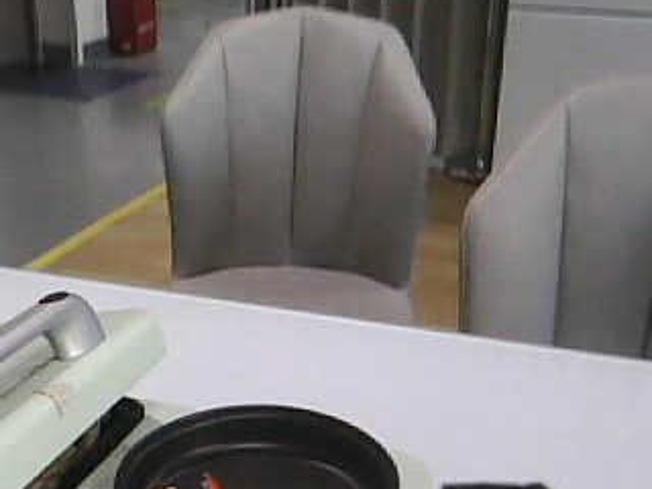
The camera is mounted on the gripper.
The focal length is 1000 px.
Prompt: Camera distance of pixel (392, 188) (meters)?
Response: roughly 1.76 m

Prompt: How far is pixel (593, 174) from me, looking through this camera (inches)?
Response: roughly 52 in

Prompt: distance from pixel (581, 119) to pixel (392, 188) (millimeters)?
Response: roughly 489 mm

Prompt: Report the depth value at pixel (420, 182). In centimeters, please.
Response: roughly 173 cm

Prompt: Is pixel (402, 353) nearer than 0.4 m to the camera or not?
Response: no

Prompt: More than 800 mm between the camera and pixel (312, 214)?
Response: yes

